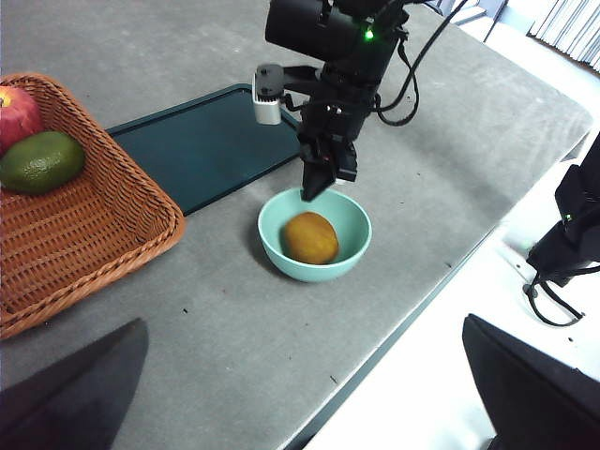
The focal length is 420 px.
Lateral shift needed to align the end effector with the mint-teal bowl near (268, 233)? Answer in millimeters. left: 43 mm
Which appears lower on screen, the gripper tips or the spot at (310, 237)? the gripper tips
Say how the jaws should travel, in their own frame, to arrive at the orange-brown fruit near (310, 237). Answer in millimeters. right: 2 mm; down: 101 mm; forward: 318 mm
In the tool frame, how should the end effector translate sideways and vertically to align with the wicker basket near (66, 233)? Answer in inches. left: 9.6 in; down: 3.4 in
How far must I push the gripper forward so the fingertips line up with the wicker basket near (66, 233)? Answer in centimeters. 29.5 cm
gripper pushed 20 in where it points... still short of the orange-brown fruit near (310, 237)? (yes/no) no
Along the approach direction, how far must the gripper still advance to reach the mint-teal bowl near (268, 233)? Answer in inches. 12.8 in
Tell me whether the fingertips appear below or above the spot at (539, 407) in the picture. above
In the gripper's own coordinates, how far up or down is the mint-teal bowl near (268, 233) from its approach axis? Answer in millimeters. down: 99 mm
